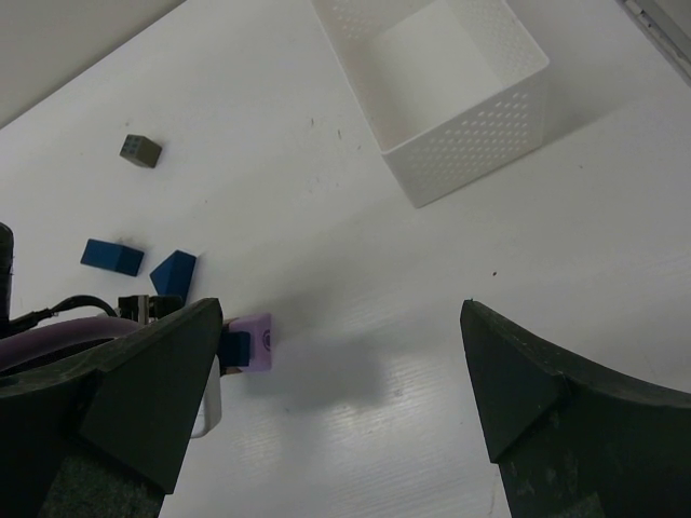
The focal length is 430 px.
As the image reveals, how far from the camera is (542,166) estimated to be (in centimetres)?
34.3

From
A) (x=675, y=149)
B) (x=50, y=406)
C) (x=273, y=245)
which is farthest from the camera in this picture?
(x=273, y=245)

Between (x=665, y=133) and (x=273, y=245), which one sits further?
(x=273, y=245)

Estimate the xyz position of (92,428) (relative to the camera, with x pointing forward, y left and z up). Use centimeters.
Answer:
(7.9, 4.9, -3.3)

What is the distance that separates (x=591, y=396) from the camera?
6.9cm

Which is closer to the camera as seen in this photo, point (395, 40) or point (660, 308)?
point (660, 308)

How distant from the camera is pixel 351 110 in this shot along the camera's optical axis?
426 mm

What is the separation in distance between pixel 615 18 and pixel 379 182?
241 mm

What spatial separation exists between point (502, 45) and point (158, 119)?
1.365ft

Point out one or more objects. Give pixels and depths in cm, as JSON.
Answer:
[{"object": "perforated tray", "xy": [454, 97], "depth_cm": 38.6}]

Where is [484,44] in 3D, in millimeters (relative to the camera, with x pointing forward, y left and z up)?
(364, -112, 183)

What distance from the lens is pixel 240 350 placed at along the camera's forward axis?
35.5 centimetres

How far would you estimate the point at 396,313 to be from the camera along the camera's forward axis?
35.5cm

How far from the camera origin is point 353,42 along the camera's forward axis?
42.8 centimetres

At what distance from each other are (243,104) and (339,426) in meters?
0.360

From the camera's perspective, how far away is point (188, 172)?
1.590 ft

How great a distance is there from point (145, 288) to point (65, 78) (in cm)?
39.8

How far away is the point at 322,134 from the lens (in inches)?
16.96
